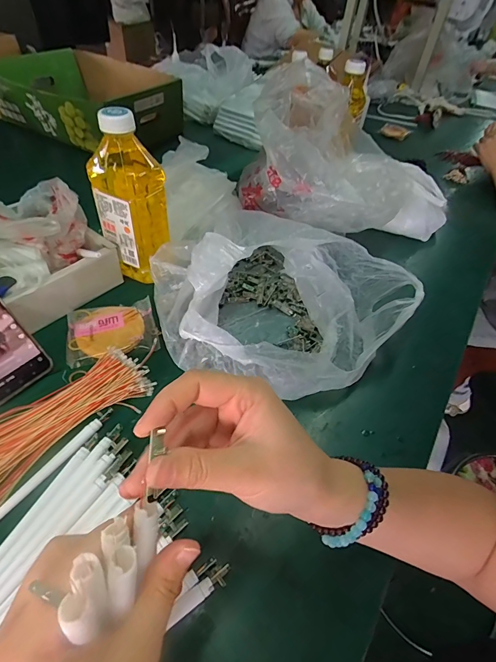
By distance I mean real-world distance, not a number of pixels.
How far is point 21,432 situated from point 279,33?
2.520 metres

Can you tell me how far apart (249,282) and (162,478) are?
423 millimetres

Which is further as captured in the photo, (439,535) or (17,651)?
(439,535)

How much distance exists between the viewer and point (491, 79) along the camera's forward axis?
5.626 feet

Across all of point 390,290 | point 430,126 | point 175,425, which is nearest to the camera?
point 175,425

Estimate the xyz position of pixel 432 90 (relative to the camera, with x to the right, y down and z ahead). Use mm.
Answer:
(697, -912, 1364)

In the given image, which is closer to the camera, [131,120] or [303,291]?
[131,120]

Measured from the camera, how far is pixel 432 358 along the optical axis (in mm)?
493

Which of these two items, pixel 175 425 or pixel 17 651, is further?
pixel 175 425

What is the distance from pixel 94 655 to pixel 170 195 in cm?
60.2

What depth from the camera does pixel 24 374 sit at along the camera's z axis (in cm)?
40.9

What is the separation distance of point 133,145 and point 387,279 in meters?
0.386

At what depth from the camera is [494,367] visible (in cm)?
107.5

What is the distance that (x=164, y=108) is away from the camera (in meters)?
0.947

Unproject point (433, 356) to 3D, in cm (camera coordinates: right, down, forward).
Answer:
(25.5, 3.5, 49.6)

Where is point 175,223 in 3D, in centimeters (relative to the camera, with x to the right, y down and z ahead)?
(-11.8, -17.5, 58.9)

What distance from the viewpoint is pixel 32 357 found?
1.366ft

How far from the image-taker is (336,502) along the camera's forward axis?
202 millimetres

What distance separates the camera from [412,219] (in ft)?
2.227

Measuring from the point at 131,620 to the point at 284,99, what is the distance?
762mm

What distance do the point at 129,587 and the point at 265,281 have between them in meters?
0.459

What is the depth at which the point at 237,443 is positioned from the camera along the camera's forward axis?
19.1 cm

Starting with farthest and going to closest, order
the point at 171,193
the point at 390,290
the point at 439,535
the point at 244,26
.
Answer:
the point at 244,26 → the point at 171,193 → the point at 390,290 → the point at 439,535
